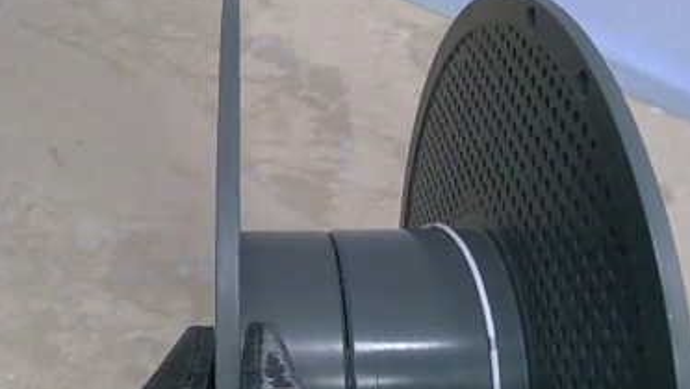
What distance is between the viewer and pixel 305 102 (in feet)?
1.60

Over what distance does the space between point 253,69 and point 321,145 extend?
0.06m

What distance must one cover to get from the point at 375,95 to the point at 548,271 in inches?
14.18

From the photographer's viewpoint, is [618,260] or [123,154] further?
[123,154]

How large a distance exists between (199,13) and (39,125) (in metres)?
0.12

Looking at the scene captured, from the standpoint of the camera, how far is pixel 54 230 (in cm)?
39.4

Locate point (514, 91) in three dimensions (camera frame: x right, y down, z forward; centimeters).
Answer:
(3.7, -2.3, 18.2)

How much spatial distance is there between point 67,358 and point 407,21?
0.32 m

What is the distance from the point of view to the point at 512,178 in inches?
7.20

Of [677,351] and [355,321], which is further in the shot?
[355,321]

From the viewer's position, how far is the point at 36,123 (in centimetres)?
40.8

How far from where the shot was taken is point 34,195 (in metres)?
0.40

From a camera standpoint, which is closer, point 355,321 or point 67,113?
point 355,321

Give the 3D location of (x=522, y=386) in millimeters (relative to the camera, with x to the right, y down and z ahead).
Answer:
(36, 40, 169)

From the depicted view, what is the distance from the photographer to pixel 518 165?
0.18m

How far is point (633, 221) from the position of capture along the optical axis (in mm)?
137

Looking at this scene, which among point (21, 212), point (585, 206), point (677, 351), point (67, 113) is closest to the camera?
point (677, 351)

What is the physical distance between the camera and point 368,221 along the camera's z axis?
0.48 meters

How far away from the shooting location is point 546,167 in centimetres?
16.7

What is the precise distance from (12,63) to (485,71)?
0.998ft

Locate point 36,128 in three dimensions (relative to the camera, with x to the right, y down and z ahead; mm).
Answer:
(-163, -35, 407)

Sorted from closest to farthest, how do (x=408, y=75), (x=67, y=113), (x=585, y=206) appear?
(x=585, y=206)
(x=67, y=113)
(x=408, y=75)

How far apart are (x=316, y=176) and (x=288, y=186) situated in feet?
0.07
